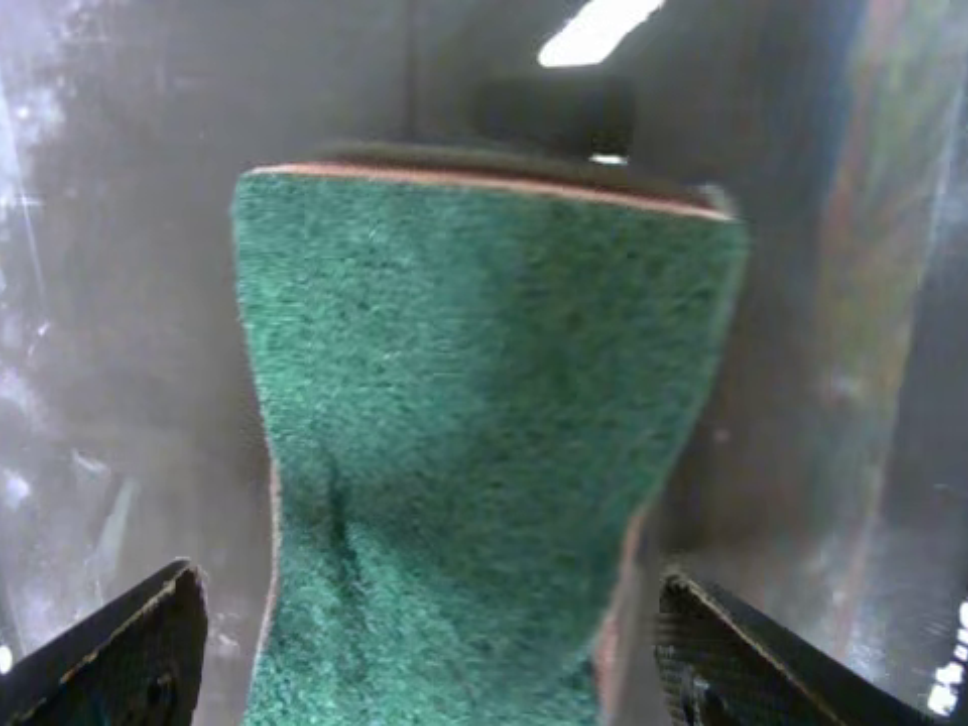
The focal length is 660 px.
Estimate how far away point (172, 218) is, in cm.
10.2
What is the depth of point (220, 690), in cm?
13.0
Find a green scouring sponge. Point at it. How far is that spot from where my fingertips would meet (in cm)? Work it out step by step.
Where the fingertips would meet: at (426, 600), depth ~ 9.5 cm
Green scouring sponge: at (485, 404), depth ~ 7.5 cm
Ahead = object depth - fingertip depth = 7.5 - 9.5 = -2.0 cm
Right of the fingertips ~ 0.7 cm
Down from the fingertips ~ -3.0 cm
Distance = sqrt(ahead**2 + right**2 + down**2) = sqrt((-2.0)**2 + 0.7**2 + (-3.0)**2) = 3.7 cm
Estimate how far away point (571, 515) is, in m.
0.078
